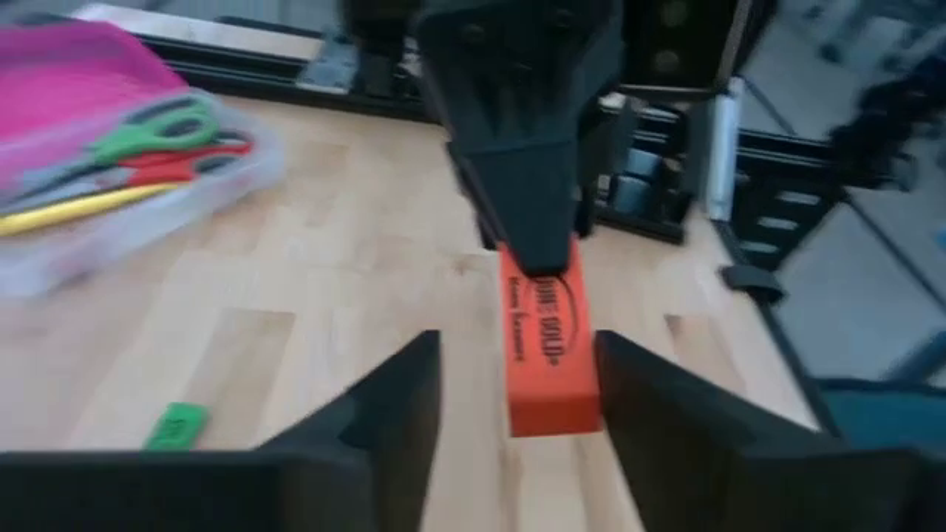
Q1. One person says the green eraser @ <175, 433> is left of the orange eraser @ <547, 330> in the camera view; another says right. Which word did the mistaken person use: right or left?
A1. Right.

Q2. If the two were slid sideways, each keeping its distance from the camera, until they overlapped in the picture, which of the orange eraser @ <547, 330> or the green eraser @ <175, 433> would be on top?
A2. The orange eraser.

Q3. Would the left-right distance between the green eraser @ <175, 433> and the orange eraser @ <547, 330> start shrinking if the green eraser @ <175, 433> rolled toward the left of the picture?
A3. No.

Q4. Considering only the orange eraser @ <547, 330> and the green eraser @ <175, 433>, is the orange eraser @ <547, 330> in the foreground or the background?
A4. The foreground.

